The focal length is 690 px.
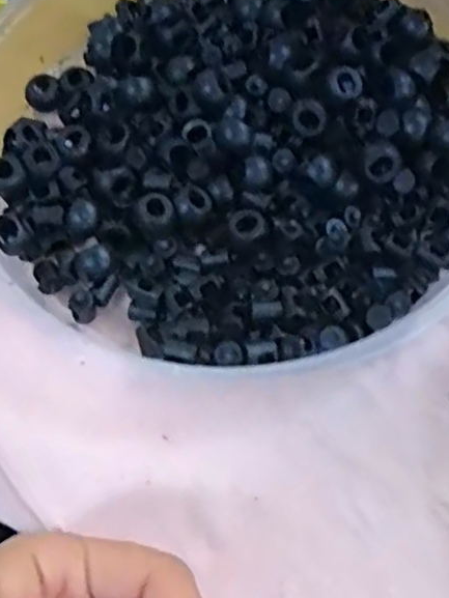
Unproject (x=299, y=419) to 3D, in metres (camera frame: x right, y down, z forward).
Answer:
(0.028, 0.045, 0.262)

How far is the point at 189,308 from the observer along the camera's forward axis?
0.27 m

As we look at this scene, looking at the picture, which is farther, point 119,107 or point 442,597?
point 119,107

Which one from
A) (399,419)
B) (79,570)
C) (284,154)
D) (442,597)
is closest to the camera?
(79,570)

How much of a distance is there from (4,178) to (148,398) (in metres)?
0.11

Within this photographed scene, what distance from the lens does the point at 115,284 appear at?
0.28 m

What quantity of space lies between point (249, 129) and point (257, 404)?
0.377 ft

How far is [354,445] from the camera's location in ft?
0.85

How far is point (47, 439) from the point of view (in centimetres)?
26.9

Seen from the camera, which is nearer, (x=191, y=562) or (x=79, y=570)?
(x=79, y=570)

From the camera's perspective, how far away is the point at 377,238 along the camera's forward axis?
0.28 metres

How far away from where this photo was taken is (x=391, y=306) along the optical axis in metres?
0.26

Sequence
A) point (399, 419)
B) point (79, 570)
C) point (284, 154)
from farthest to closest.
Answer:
point (284, 154) > point (399, 419) > point (79, 570)

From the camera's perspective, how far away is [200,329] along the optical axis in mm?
257

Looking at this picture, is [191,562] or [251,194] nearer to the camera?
[191,562]

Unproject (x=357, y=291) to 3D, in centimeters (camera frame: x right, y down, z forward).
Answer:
(5.1, -0.3, 26.4)

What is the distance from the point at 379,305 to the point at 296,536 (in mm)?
89

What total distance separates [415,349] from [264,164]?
0.10 metres

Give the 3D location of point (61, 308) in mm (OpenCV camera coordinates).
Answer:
(-66, 4, 282)

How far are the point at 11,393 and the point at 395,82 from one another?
0.20m

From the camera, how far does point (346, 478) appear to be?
0.26 meters

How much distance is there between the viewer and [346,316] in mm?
263
